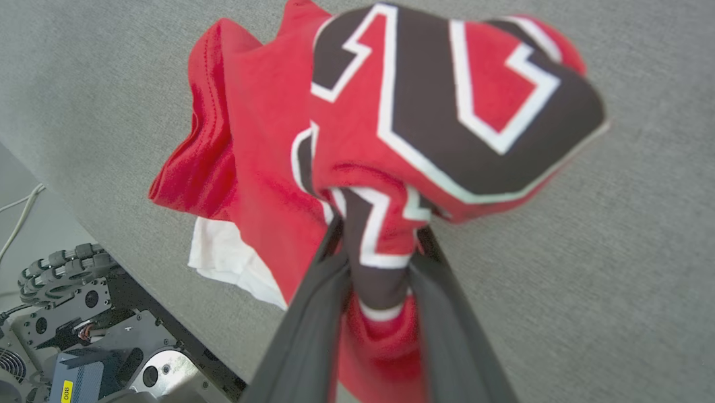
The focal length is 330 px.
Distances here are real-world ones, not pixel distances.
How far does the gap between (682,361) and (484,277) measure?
0.108 metres

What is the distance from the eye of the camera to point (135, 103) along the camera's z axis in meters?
0.273

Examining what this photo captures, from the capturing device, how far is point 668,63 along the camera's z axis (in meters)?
0.180

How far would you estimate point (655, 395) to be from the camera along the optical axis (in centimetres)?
15.8

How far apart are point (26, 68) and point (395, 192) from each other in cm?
43.9

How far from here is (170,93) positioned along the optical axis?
10.36 inches

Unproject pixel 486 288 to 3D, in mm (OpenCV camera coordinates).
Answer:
(73, 49, 185)

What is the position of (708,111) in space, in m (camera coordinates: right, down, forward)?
(0.203, -0.052, 0.171)

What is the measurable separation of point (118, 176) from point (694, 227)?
39.1 cm

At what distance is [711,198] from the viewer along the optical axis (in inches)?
6.44

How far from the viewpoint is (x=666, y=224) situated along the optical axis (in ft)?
0.547

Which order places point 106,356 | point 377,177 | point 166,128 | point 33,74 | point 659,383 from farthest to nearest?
point 106,356, point 33,74, point 166,128, point 659,383, point 377,177

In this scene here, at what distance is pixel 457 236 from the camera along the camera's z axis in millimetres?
192

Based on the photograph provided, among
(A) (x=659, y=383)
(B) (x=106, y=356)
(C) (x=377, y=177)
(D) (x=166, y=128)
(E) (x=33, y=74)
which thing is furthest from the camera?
(B) (x=106, y=356)

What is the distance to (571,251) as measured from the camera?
0.577 feet

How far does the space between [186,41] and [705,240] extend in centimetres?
37.3

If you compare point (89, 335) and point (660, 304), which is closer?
point (660, 304)

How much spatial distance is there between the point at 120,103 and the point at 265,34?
14.0 cm

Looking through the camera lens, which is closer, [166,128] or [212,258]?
[212,258]

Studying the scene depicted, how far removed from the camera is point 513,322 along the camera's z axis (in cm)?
18.0

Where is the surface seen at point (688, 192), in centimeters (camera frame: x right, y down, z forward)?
(18.2, -0.5, 16.7)

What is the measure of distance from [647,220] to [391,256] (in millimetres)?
179
